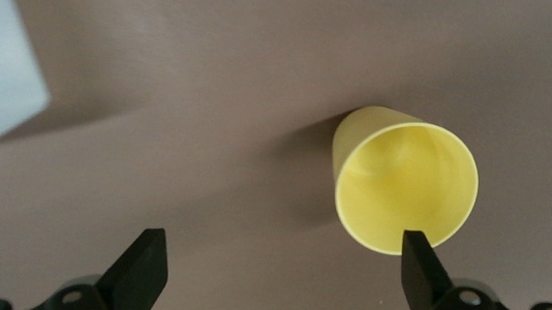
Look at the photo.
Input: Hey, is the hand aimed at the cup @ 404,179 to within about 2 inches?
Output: no
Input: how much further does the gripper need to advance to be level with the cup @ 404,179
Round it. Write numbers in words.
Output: four inches
